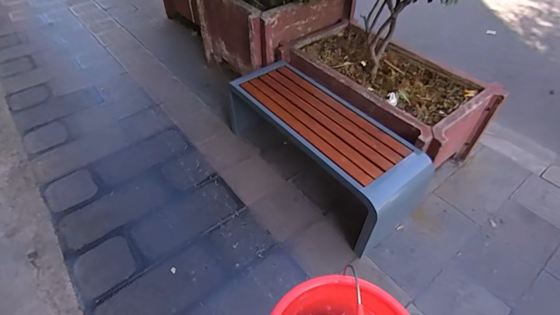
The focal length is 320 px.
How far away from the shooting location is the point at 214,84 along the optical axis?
2407 millimetres

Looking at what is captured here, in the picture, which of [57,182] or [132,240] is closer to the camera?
[132,240]

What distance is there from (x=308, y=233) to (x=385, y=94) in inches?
34.48

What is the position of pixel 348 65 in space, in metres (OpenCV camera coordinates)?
(0.420, -0.564, 1.932)

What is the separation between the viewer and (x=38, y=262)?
5.147 ft

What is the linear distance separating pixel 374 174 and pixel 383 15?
0.912 metres

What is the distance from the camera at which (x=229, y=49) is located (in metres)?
2.265

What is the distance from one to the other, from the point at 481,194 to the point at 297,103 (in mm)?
1160

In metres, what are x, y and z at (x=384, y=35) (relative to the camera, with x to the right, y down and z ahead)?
(0.582, -0.679, 1.762)

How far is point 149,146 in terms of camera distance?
6.926 feet

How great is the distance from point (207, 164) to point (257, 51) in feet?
2.550

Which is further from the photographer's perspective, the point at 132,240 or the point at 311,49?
the point at 311,49

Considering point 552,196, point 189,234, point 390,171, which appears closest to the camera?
point 390,171

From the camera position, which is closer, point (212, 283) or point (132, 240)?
point (212, 283)

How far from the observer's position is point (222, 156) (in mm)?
2042

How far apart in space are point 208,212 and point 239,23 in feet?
3.837

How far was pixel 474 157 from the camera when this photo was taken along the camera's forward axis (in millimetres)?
2051

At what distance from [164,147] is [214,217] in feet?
2.200

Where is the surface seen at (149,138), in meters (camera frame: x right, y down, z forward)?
(-0.889, -0.131, 2.159)

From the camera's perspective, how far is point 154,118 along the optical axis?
2.248 meters

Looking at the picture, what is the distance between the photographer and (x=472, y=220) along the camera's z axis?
5.728 feet

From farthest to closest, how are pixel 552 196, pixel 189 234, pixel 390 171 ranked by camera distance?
pixel 552 196, pixel 189 234, pixel 390 171

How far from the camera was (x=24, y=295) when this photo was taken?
1.433 m
